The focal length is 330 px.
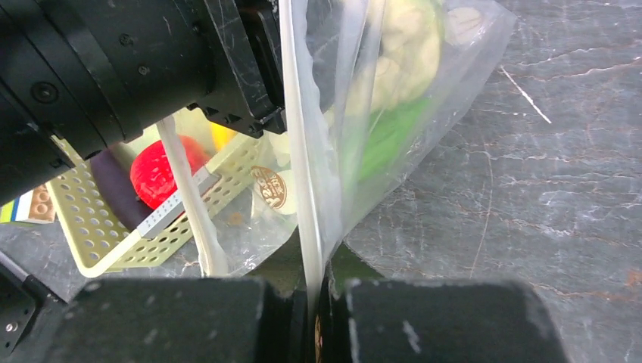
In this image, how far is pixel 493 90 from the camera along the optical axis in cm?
30.1

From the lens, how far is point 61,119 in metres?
0.091

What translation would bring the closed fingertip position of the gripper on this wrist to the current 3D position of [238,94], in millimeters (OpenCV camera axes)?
(-28, -49, -30)

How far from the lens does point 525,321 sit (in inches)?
1.22

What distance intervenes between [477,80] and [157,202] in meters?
0.317

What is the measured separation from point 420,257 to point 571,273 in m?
0.112

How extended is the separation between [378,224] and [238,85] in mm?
215

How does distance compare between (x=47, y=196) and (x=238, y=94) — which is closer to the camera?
(x=238, y=94)

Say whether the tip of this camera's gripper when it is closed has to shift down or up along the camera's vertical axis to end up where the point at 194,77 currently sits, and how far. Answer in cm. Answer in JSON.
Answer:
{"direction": "up", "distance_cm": 5.4}

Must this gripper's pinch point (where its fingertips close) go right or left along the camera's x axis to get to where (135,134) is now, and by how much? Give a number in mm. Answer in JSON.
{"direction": "left", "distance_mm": 62}

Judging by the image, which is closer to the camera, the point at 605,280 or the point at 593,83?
the point at 605,280

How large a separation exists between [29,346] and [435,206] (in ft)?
1.562

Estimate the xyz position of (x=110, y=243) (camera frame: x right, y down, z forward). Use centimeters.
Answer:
(-20.2, 5.9, 31.4)

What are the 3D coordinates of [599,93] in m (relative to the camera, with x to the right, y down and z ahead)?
(0.238, -0.076, 0.275)

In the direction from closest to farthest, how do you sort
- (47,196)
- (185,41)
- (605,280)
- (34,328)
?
(185,41) → (605,280) → (34,328) → (47,196)

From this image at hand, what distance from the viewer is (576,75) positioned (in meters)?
0.284

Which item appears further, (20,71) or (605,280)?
(605,280)

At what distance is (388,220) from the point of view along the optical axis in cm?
29.8

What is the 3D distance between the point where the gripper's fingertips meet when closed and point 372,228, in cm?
16.2

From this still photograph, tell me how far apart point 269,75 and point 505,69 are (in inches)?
10.67

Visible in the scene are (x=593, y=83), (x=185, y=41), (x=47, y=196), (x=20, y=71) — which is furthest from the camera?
(x=47, y=196)

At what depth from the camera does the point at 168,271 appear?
1.147 feet

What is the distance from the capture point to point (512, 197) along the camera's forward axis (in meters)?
0.274

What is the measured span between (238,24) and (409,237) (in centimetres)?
23.4

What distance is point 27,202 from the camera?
397 mm

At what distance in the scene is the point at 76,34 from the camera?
89 mm

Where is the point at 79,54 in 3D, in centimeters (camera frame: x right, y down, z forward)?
(-6.6, -3.5, 8.9)
